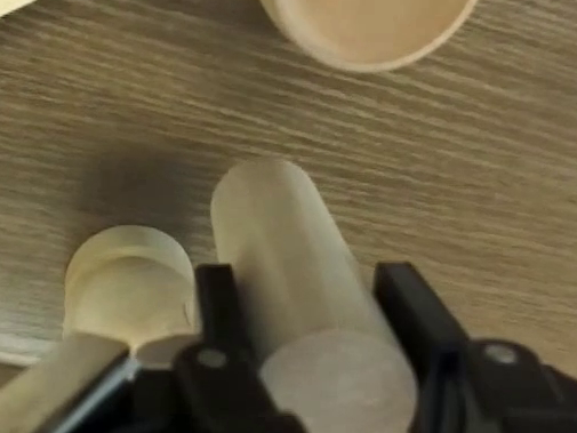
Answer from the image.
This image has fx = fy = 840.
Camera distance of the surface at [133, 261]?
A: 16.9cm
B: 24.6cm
B
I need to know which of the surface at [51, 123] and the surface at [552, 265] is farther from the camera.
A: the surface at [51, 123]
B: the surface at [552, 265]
B
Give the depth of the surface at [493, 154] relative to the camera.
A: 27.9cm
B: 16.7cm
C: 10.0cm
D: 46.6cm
A
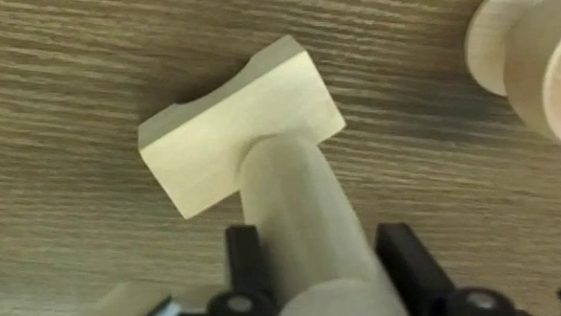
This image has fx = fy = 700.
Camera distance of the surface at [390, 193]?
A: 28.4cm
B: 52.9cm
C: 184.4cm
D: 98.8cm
A
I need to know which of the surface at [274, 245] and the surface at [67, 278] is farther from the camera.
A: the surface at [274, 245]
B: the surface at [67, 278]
B
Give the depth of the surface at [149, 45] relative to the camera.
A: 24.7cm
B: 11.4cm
A
